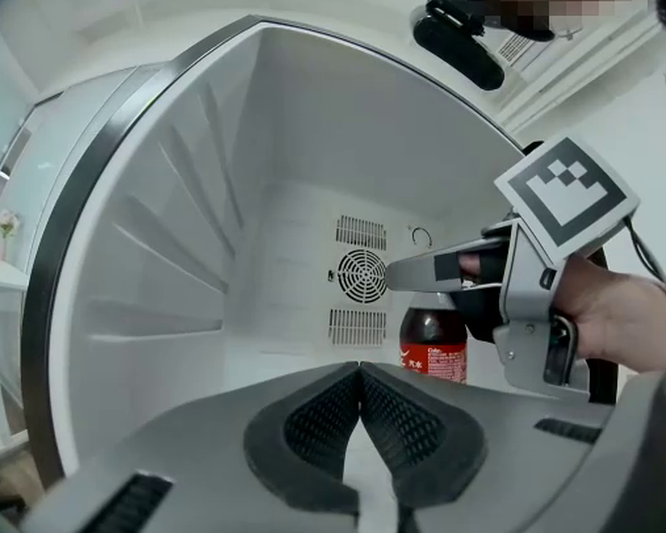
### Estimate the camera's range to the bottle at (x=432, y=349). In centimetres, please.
Around 13.6 centimetres.

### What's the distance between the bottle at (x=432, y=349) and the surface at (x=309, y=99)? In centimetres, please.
Around 26.5 centimetres.

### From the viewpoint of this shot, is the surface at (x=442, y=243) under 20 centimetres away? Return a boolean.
False

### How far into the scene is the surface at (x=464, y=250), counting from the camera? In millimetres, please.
Around 118 millimetres.

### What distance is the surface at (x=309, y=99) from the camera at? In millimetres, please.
Around 170 millimetres.

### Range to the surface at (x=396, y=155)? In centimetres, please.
Around 23.3 centimetres.

